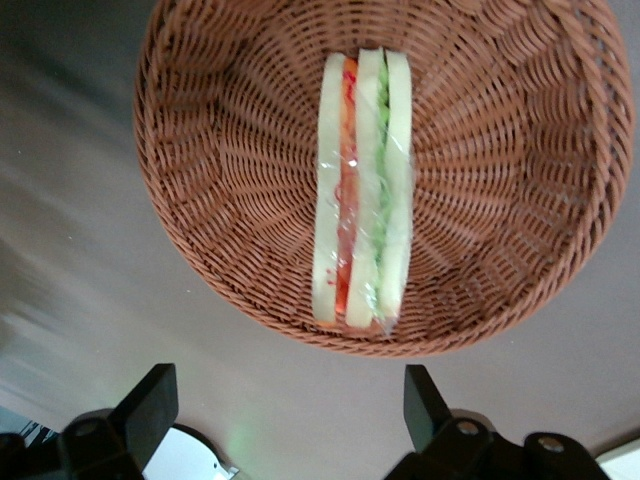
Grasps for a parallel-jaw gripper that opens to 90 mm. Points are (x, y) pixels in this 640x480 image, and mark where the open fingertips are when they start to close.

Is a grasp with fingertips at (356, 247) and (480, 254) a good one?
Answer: No

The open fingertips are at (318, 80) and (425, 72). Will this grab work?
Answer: No

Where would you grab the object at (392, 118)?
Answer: [[309, 212], [422, 212]]

